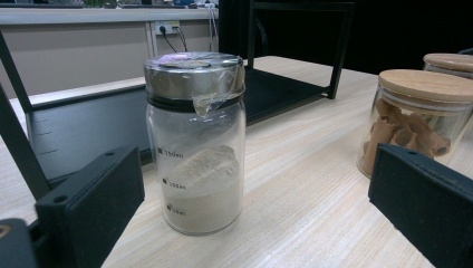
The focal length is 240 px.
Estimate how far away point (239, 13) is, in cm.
139.0
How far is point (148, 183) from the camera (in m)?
0.207
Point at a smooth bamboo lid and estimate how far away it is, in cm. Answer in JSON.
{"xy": [454, 61], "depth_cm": 26.2}
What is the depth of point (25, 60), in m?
1.269
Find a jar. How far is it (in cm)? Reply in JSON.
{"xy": [195, 115], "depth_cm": 12.4}
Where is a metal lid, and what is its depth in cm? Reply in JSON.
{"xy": [199, 77], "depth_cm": 11.6}
